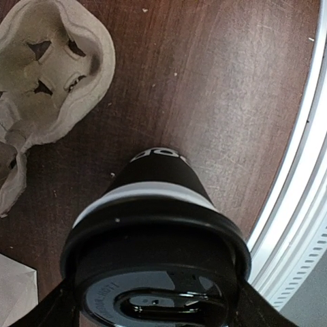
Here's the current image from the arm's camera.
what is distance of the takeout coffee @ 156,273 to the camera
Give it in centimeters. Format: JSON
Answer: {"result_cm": 7.0}
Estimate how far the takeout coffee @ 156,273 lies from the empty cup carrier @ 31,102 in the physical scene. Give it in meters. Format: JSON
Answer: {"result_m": 0.166}
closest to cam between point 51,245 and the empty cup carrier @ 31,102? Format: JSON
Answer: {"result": "empty cup carrier @ 31,102"}
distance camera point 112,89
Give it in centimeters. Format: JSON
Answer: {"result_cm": 18.5}
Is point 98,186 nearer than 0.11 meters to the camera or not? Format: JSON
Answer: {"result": false}
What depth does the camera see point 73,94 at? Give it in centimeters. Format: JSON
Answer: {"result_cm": 14.6}
